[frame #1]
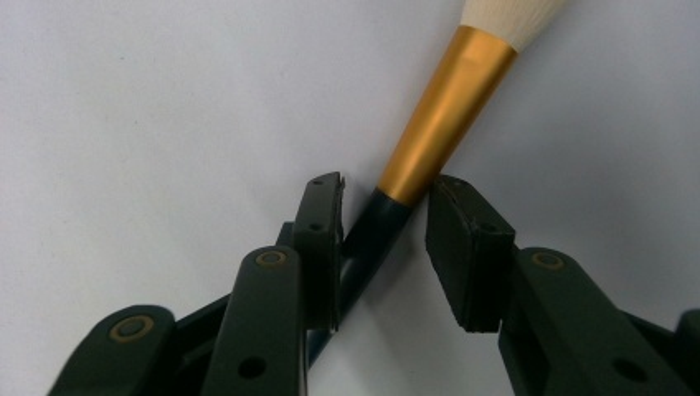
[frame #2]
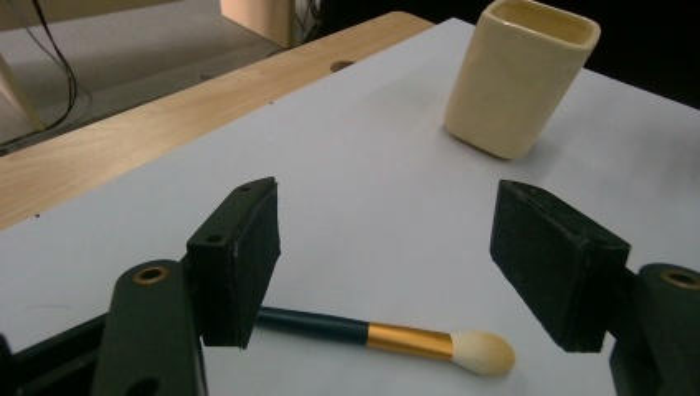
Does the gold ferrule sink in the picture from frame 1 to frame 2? yes
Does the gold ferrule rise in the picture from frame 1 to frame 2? no
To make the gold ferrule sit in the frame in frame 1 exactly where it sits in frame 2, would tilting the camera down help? no
